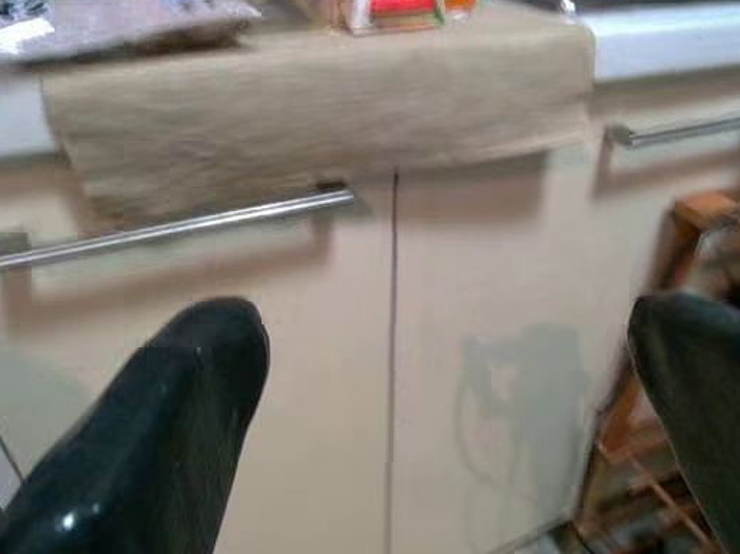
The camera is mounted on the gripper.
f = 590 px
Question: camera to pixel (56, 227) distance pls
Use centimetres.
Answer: 31.3 centimetres

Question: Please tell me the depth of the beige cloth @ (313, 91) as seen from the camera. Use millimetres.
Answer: 299 millimetres

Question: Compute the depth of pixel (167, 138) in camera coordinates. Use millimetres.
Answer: 290 millimetres

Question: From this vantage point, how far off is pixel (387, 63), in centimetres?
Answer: 30.5 centimetres

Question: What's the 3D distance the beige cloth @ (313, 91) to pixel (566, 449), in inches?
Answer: 24.2 inches

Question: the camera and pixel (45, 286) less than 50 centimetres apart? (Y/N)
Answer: Y

